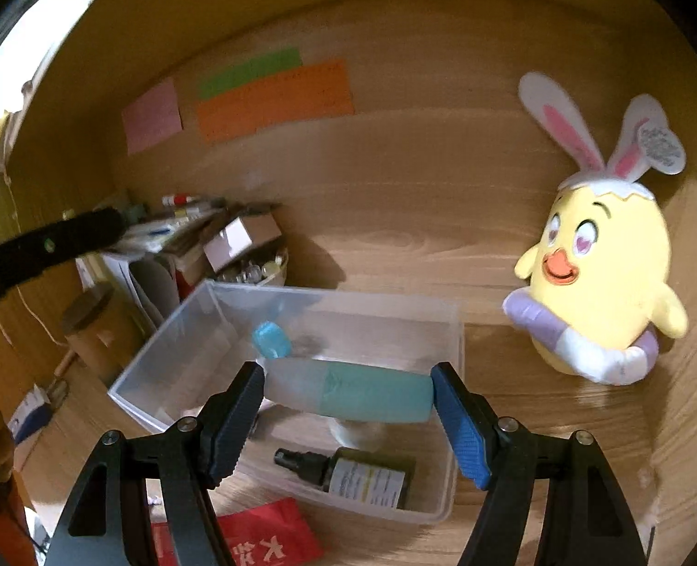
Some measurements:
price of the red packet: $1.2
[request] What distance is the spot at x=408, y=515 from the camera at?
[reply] 3.7 inches
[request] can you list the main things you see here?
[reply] there's a yellow plush chick with bunny ears, a clear plastic bin, a teal bottle held in the gripper, a dark spray bottle, a red packet, some sticky notes and a pile of papers and small boxes.
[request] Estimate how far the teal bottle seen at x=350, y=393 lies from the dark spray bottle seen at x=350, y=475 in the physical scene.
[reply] 3.0 inches
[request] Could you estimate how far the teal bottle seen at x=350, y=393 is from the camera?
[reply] 4.2 inches
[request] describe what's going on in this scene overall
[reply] a black gripper is holding a teal and whitish bottle over a clear plastic bin on a wooden surface. a yellow plush chick with bunny ears sits on the right, and there's a cluttered pile of papers and small boxes on the left. colorful paper notes are stuck on the wooden panel at the back.
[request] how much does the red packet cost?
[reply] $1.2
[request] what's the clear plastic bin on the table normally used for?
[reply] it's normally used for storing and keeping small items together.
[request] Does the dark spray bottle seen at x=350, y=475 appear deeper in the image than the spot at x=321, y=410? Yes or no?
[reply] Yes
